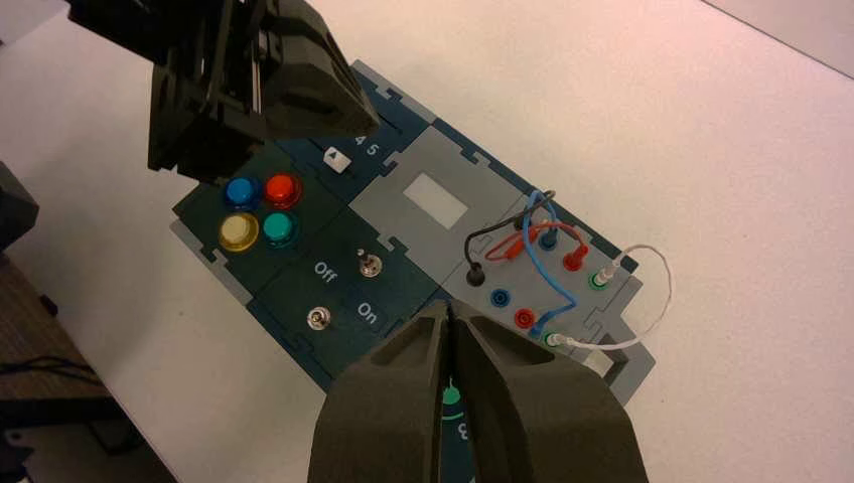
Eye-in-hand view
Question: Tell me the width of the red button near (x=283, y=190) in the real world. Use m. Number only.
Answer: 0.028

